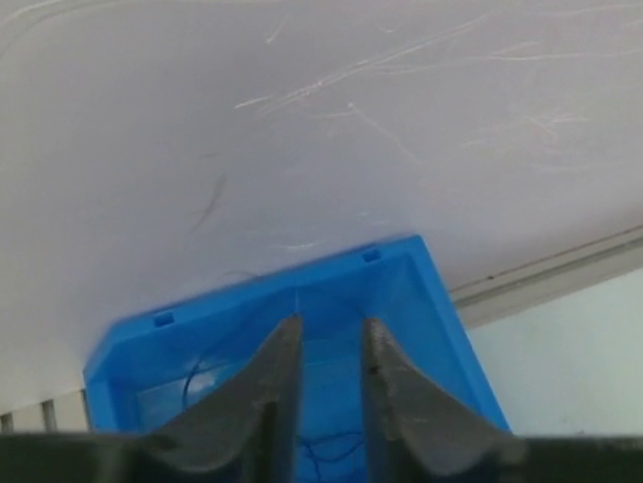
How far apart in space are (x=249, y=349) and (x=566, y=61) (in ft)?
0.955

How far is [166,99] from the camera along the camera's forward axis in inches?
8.41

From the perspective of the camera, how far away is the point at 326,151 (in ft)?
0.907

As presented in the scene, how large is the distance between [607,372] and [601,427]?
0.045m

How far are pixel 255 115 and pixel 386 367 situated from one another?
0.154 metres

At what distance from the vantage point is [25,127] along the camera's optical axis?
202mm

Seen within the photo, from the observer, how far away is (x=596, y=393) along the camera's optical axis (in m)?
0.461

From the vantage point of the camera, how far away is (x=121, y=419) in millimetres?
396

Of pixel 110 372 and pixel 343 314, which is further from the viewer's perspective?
pixel 343 314

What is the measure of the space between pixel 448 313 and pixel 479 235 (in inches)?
3.63

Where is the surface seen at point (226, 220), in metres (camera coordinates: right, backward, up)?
(-0.048, -0.302, 0.011)

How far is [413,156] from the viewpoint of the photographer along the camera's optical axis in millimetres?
307

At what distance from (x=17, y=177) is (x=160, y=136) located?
0.178 feet

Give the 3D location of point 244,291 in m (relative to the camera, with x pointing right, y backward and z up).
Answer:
(-0.048, -0.370, -0.031)

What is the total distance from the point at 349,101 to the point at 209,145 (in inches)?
2.38

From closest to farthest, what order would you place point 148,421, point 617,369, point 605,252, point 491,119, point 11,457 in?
point 11,457 → point 491,119 → point 148,421 → point 617,369 → point 605,252

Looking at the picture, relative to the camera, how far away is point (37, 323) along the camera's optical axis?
331 mm

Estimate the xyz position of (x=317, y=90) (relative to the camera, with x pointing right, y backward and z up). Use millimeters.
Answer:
(-1, -237, 59)

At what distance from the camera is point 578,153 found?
0.371 meters

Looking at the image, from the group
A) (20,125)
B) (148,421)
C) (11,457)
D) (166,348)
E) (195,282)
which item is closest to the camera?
(11,457)

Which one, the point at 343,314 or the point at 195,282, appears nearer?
the point at 195,282

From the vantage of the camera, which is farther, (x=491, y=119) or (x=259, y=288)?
(x=259, y=288)

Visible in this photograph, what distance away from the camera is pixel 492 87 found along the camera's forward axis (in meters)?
0.275
